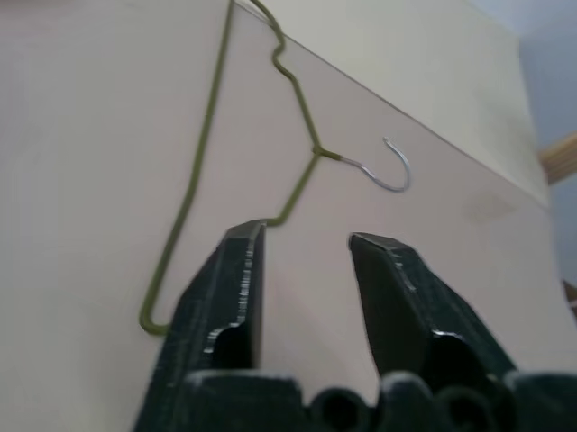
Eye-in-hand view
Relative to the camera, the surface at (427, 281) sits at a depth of 6.9 centimeters.
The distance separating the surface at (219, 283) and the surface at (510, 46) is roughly 79.9 centimeters.
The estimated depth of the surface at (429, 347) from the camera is 6.1 centimeters.
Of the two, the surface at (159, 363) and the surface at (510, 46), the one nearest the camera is the surface at (159, 363).
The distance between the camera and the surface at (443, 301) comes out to 6.5 centimeters.
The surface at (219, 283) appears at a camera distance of 6.6 centimeters.
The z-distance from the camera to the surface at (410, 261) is 7.3 centimeters.
